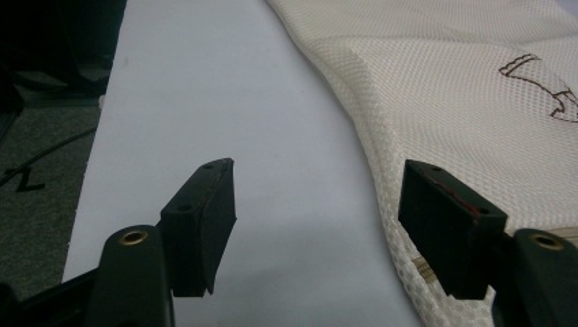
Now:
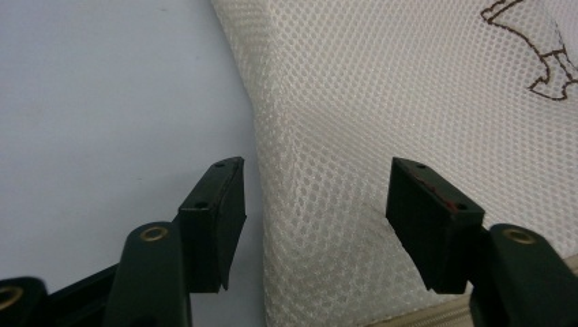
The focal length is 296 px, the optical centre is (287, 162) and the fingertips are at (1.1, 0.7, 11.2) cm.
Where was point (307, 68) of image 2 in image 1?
[392, 97]
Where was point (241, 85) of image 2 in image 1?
[340, 108]
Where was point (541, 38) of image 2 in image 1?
[550, 83]
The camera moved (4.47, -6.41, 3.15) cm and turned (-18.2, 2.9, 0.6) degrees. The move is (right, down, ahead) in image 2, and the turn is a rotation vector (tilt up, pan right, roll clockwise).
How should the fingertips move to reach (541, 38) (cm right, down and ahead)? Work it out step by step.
Same point in image 1: (550, 83)
Lens distortion: small
Without the rotation = (550, 83) rotated by (18.2, -2.9, -0.6) degrees = (559, -28)
Disparity in y = -28 - 38 = -66 px
Pixels from centre = -28 - 162 = -190 px
Depth = (focal length × move down - pixels from centre × move ahead) / disparity = (296 × (-6.41) - (-190) × 3.15) / (-66) = (-1897.36 - (-598.5)) / (-66) = -1298.86 / (-66) = 19.7 cm
Right of the camera ≈ 17.1 cm
Down from the camera ≈ -8.4 cm
Offset = (right, down, depth) - fingertips = (17.1, -8.4, 19.7) - (1.1, 0.7, 11.2) = (16.0, -9.1, 8.5) cm
Between the fingers? no
